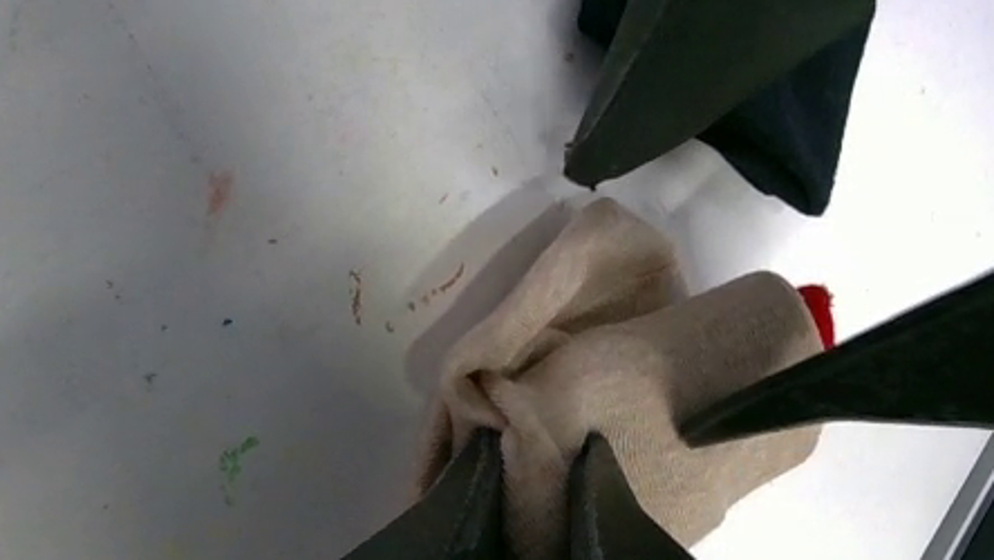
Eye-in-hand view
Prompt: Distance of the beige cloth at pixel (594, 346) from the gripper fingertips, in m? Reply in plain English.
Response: From the fingertips, the distance to the beige cloth at pixel (594, 346) comes to 0.02 metres.

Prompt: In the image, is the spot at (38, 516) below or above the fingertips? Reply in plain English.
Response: In the image, the spot at (38, 516) is below the fingertips.

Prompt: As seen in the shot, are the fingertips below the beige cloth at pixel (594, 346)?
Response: Yes.

